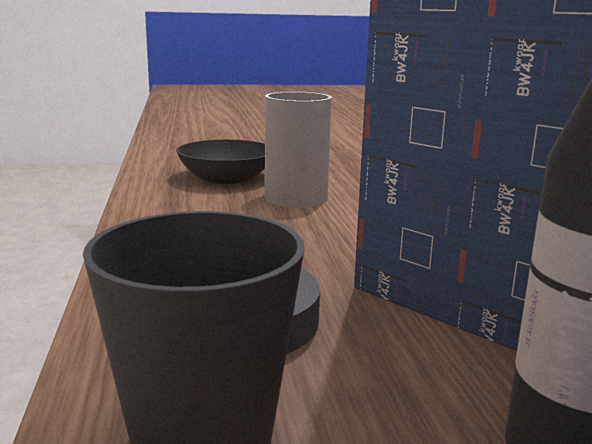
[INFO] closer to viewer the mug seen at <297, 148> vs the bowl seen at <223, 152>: the mug
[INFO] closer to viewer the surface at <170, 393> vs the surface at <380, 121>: the surface at <170, 393>
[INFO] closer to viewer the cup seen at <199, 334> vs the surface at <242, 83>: the cup seen at <199, 334>
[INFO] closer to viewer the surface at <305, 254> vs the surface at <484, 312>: the surface at <484, 312>
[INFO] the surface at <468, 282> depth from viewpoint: 39.3 cm
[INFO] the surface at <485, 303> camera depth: 38.7 cm
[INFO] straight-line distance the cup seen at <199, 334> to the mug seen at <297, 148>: 41.5 cm
